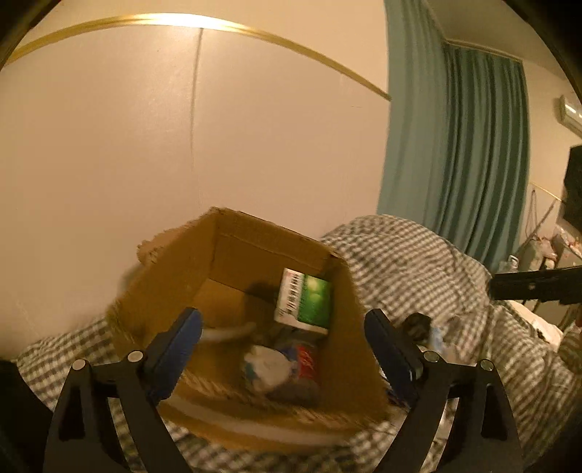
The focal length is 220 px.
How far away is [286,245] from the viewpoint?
1.157 ft

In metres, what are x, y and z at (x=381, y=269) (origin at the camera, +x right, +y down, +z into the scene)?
(0.220, 0.055, 0.487)

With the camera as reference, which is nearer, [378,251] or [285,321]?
[285,321]

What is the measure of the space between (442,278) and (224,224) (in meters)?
0.496

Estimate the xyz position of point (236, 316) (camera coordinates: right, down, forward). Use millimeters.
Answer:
(-79, 110, 334)

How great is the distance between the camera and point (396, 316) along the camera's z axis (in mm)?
398

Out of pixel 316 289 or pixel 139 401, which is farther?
pixel 316 289

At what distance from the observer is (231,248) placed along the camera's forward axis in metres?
0.360

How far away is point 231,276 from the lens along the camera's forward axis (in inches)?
14.88

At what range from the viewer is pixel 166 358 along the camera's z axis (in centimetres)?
7.0

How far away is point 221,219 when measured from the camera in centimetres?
34.2

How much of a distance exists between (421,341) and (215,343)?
1.135 feet

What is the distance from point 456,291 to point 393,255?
194mm

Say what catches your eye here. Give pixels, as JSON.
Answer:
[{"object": "red label", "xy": [306, 359]}, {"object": "crumpled white wrapper", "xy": [267, 366]}, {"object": "brown cardboard box", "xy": [164, 291]}, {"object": "plain cream wall", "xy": [145, 127]}]

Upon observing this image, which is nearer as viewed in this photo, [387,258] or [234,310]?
[234,310]

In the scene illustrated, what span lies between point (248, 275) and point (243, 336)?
4.32 inches

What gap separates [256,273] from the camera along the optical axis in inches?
14.69

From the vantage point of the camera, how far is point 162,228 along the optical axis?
0.374 meters
